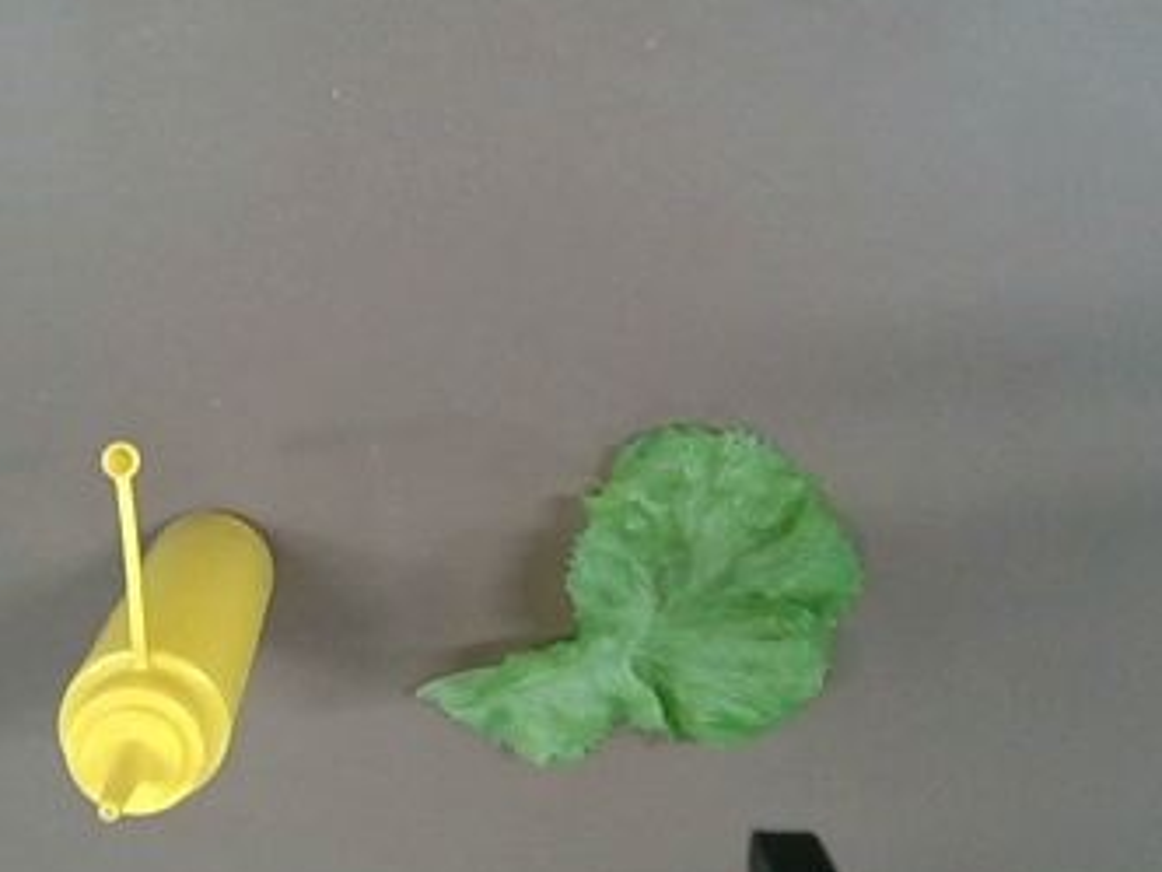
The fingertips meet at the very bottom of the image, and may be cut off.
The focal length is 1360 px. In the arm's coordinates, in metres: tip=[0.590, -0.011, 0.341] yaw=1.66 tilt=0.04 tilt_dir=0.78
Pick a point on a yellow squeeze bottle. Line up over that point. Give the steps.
Yellow squeeze bottle: pixel (145, 726)
Where the gripper would land: (393, 394)
Offset right in the image ≈ -0.066 m
Offset up in the image ≈ -0.065 m
Image right, in the arm's axes = (cos(yaw), sin(yaw)) = (cos(1.66), sin(1.66)) = (-0.089, 0.996)
Image up, in the arm's axes = (-sin(yaw), cos(yaw)) = (-0.996, -0.089)
Move = offset right × image right + offset up × image up = -0.066 × (-0.089, 0.996) + (-0.065) × (-0.996, -0.089) = (0.071, -0.060) m
Goal = tip + move = (0.590, -0.011) + (0.071, -0.060) = (0.661, -0.071) m
Length of the move = √(0.071² + (-0.060)²) = 0.093 m
Lined up before moving (within 0.02 m)? 0.093 ≥ 0.02, so no
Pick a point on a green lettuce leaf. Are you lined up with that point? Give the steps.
Green lettuce leaf: pixel (712, 569)
Where the gripper would land: (393, 394)
Offset right in the image ≈ 0.119 m
Offset up in the image ≈ -0.067 m
Image right, in the arm's axes = (cos(yaw), sin(yaw)) = (cos(1.66), sin(1.66)) = (-0.089, 0.996)
Image up, in the arm's axes = (-sin(yaw), cos(yaw)) = (-0.996, -0.089)
Move = offset right × image right + offset up × image up = 0.119 × (-0.089, 0.996) + (-0.067) × (-0.996, -0.089) = (0.056, 0.124) m
Goal = tip + move = (0.590, -0.011) + (0.056, 0.124) = (0.646, 0.113) m
Length of the move = √(0.056² + 0.124²) = 0.136 m
Lined up (within 0.02 m)? 0.136 ≥ 0.02, so no
